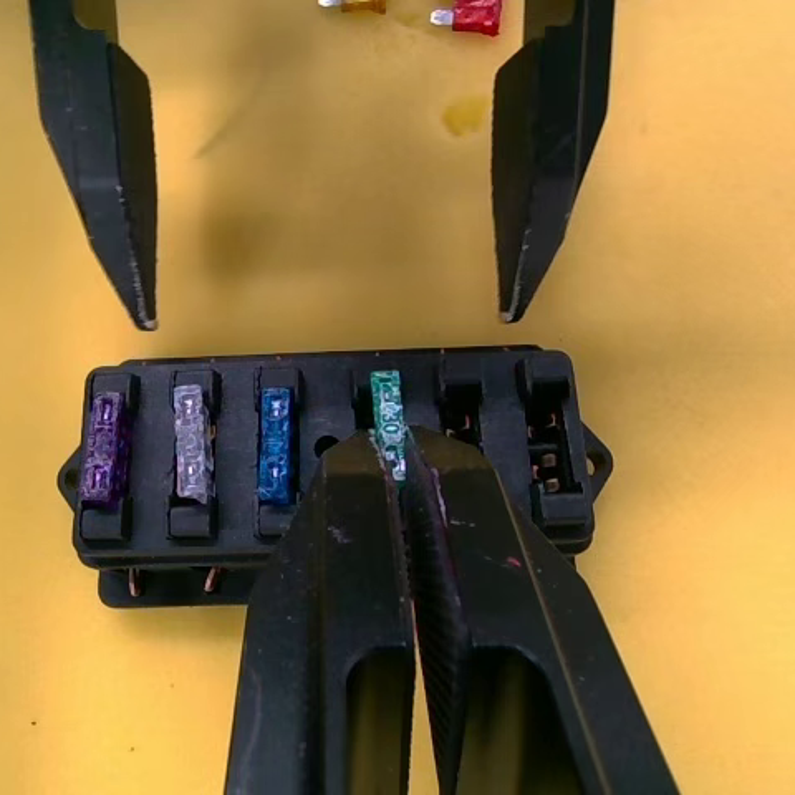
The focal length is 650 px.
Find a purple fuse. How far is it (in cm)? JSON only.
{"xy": [106, 456], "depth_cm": 11.1}
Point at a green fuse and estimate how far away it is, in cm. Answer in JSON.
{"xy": [390, 426], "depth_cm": 10.9}
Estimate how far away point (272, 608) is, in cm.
6.3
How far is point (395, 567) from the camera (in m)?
0.066
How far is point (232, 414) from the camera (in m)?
0.118
